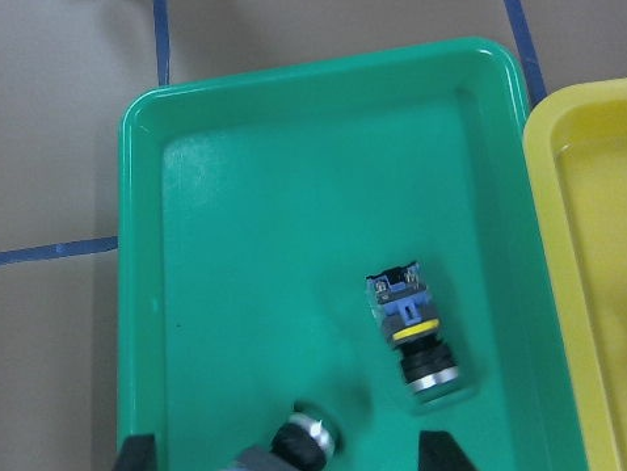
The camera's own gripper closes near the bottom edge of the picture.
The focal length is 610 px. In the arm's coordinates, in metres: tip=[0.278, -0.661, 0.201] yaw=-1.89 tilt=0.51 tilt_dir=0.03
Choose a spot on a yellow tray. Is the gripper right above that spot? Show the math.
Yellow tray: at (592, 137)
Spot straight below the gripper: (332, 466)
Offset right in the image ≈ 0.168 m
Offset up in the image ≈ 0.180 m
Image right, in the arm's axes = (cos(yaw), sin(yaw)) = (cos(-1.89), sin(-1.89)) = (-0.314, -0.949)
Image up, in the arm's axes = (-sin(yaw), cos(yaw)) = (0.949, -0.314)
Move = offset right × image right + offset up × image up = 0.168 × (-0.314, -0.949) + 0.180 × (0.949, -0.314) = (0.118, -0.216) m
Target = tip + move = (0.278, -0.661) + (0.118, -0.216) = (0.396, -0.877) m
Distance to move = √(0.118² + (-0.216)²) = 0.246 m
Lined up (within 0.02 m)? 0.246 ≥ 0.02, so no
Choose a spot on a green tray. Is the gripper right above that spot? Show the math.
Green tray: at (280, 185)
Spot straight below the gripper: (332, 466)
Offset right in the image ≈ -0.020 m
Offset up in the image ≈ 0.171 m
Image right, in the arm's axes = (cos(yaw), sin(yaw)) = (cos(-1.89), sin(-1.89)) = (-0.314, -0.949)
Image up, in the arm's axes = (-sin(yaw), cos(yaw)) = (0.949, -0.314)
Move = offset right × image right + offset up × image up = -0.020 × (-0.314, -0.949) + 0.171 × (0.949, -0.314) = (0.169, -0.035) m
Target = tip + move = (0.278, -0.661) + (0.169, -0.035) = (0.447, -0.696) m
Distance to move = √(0.169² + (-0.035)²) = 0.173 m
Lined up (within 0.02 m)? 0.173 ≥ 0.02, so no
